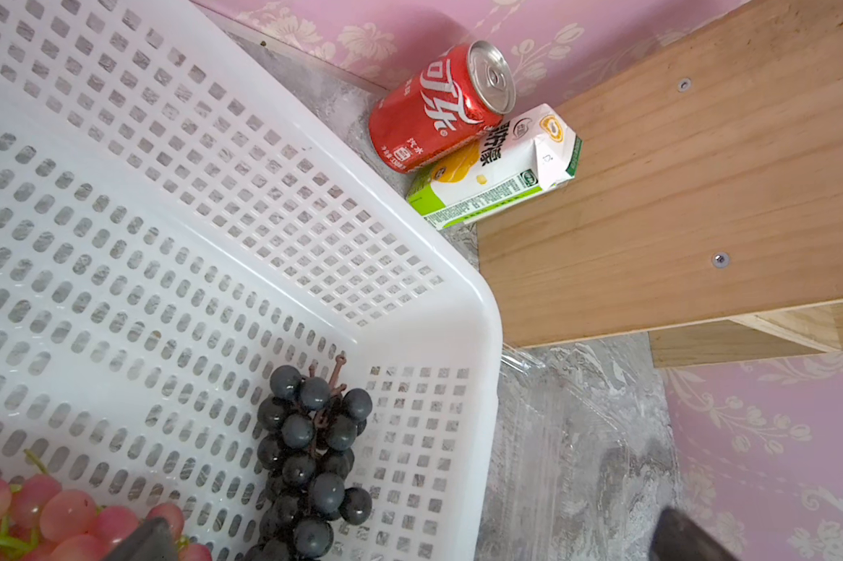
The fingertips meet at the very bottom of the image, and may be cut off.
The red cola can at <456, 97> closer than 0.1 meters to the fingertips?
No

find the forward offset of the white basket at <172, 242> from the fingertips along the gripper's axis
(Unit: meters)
Around 0.197 meters forward.

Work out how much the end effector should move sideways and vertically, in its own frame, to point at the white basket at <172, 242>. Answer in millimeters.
The sideways and vertical offset from the gripper's axis to the white basket at <172, 242> is 142 millimeters to the left and 32 millimeters down.

